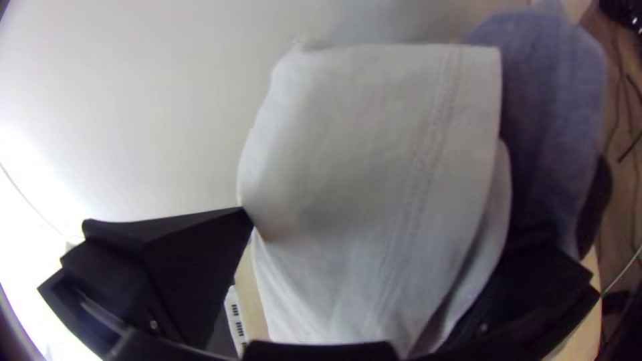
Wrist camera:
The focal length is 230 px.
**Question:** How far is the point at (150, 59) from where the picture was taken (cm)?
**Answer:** 27.5

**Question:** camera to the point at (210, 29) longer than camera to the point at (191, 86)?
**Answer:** No.

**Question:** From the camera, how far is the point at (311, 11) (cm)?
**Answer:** 30.0

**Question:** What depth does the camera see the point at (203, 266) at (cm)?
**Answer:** 6.4

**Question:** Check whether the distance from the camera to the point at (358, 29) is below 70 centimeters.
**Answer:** Yes.

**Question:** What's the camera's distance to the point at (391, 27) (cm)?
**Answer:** 34.7

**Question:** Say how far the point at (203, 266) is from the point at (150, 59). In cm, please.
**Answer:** 37.1

